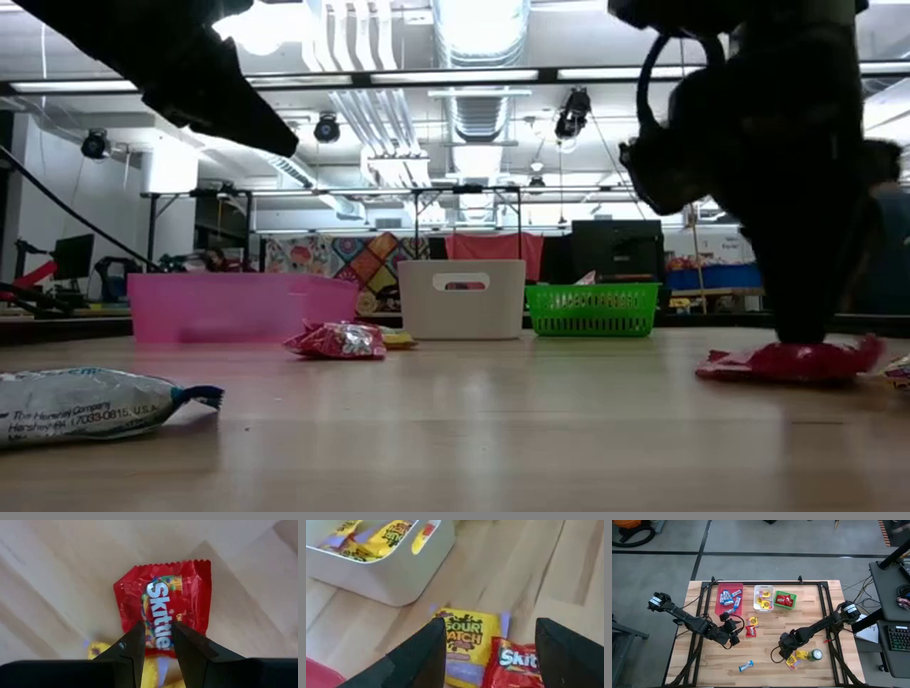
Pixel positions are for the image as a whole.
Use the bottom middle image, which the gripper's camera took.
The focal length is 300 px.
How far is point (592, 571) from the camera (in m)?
0.304
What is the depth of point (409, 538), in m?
0.275
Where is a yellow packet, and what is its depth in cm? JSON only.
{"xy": [471, 644], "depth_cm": 26.2}
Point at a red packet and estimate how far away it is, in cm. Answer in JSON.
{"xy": [512, 677], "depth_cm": 23.2}
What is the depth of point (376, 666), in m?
0.069
